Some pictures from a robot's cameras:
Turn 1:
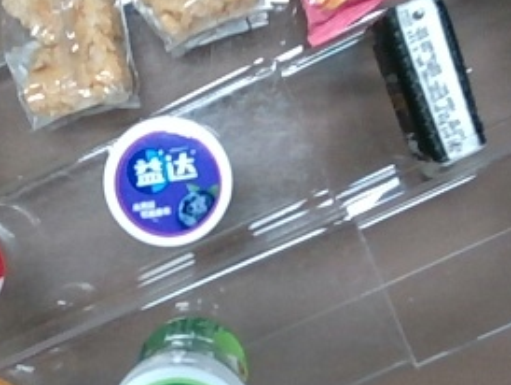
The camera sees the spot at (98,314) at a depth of 48 centimetres.
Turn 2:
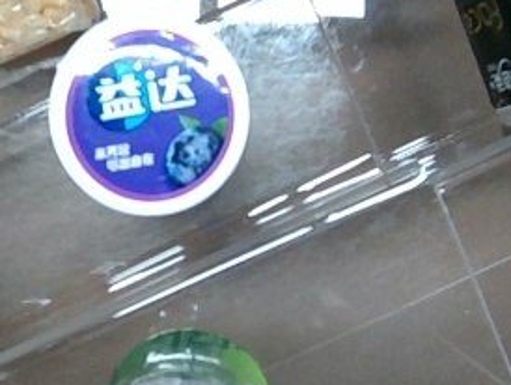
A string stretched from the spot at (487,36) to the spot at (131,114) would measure 13 centimetres.
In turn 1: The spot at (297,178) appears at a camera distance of 47 centimetres.
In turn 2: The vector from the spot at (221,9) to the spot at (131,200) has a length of 19 centimetres.
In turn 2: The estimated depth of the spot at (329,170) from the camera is 37 centimetres.
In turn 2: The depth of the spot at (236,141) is 20 centimetres.
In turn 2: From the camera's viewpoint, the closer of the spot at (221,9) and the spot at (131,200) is the spot at (131,200).
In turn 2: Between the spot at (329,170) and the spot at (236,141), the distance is 17 centimetres.
